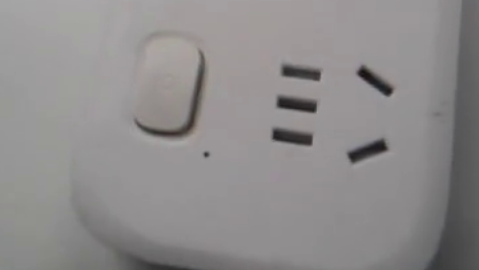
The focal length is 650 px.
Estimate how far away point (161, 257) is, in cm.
11.6
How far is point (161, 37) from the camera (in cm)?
12.5
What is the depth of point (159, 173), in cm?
11.9
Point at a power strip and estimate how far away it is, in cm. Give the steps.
Pixel: (268, 136)
Edges: (110, 4), (458, 28)
Size in the image = √((458 - 110)² + (28 - 4)²) = 349 px
True size ≈ 6.8 cm
Depth = focal length · true size / size in the image = 650 · 6.8 / 349 = 12.7 cm
